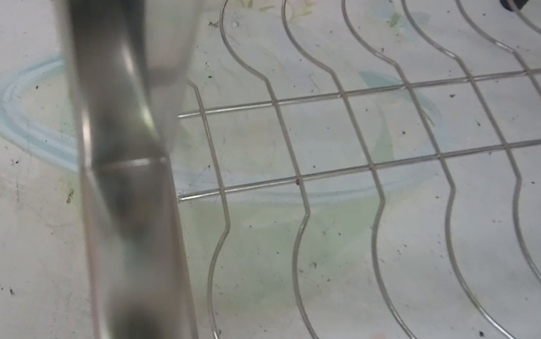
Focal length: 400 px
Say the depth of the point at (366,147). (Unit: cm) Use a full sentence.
The depth of the point at (366,147) is 25.4 centimeters.

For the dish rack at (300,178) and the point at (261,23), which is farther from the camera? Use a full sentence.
Of the two, the dish rack at (300,178) and the point at (261,23), the farther is the point at (261,23).

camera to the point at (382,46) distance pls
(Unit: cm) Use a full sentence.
The point at (382,46) is at a depth of 29.6 centimeters.

